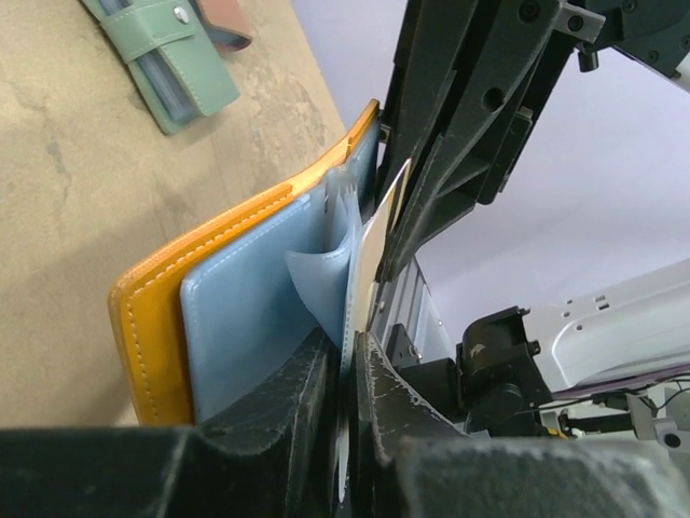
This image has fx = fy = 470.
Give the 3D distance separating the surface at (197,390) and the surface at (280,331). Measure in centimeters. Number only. 3
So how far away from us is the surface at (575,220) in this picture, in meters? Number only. 0.64
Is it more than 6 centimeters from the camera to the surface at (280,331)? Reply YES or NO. YES.
